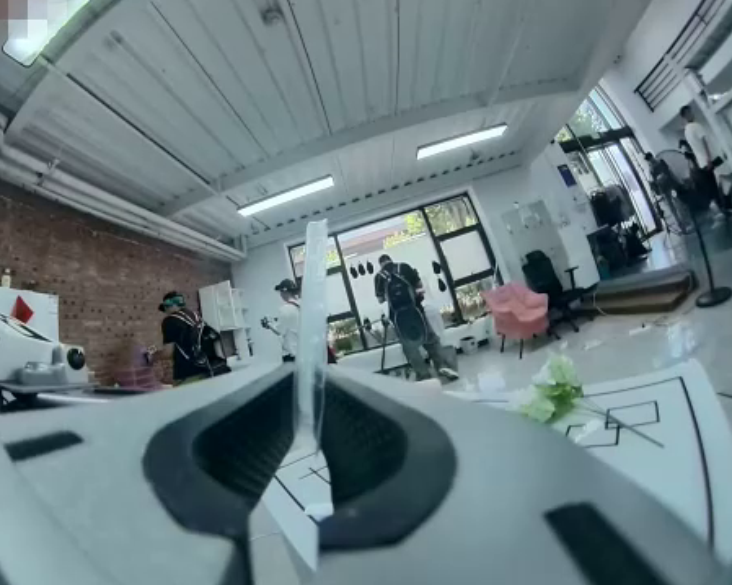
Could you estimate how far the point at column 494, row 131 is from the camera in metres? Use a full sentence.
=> Measured from the camera, the point at column 494, row 131 is 2.44m away.
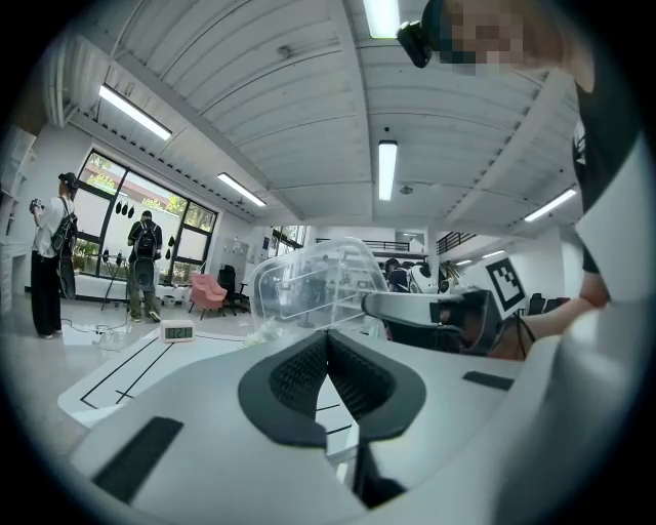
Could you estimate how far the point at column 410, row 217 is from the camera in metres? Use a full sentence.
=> Measured from the camera, the point at column 410, row 217 is 3.49m away.
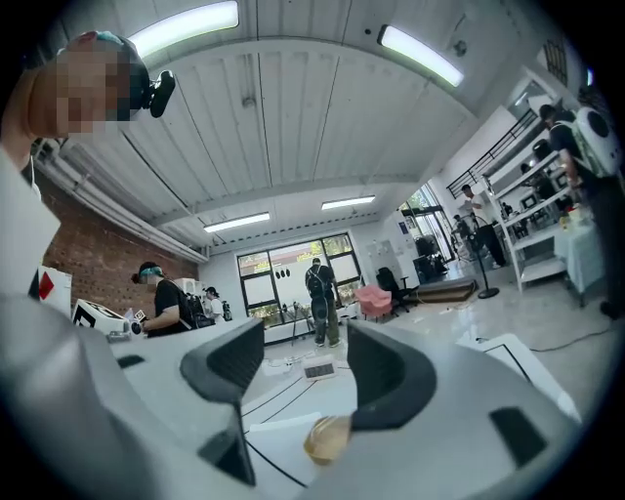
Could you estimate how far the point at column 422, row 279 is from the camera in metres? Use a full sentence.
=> Measured from the camera, the point at column 422, row 279 is 3.57m away.
